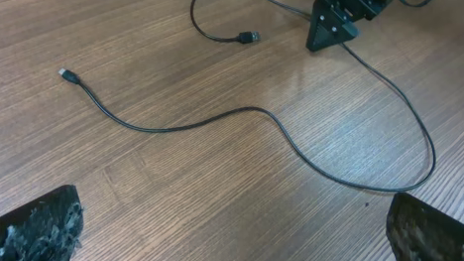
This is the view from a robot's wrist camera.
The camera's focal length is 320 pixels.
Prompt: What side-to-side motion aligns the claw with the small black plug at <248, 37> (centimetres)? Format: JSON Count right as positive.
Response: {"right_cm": 1.4}

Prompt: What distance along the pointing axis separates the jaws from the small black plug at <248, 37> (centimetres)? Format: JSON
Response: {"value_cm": 37.2}

